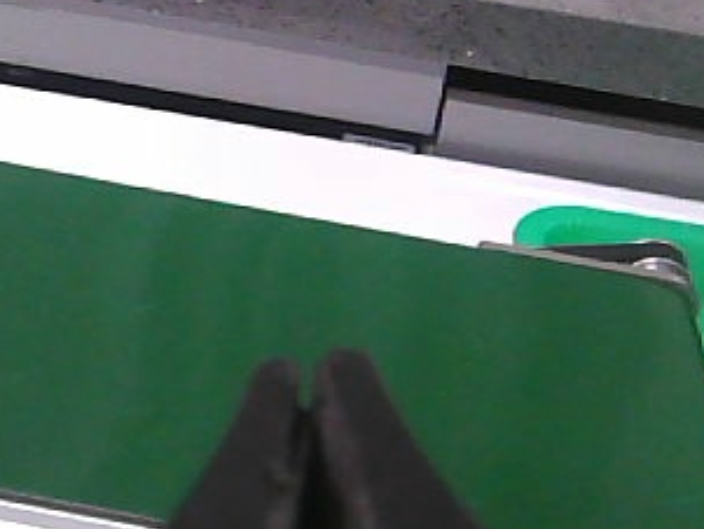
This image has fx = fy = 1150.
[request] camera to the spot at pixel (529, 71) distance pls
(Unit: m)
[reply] I'd say 0.579 meters.
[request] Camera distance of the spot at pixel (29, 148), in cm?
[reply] 56.1 centimeters, roughly.
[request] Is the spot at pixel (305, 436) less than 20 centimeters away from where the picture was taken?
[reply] yes
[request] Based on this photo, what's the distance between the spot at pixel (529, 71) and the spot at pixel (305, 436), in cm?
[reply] That's roughly 50.5 centimeters.
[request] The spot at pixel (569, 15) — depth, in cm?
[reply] I'd estimate 56.1 centimeters.
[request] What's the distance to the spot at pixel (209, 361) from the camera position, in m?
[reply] The camera is 0.353 meters from the spot at pixel (209, 361).
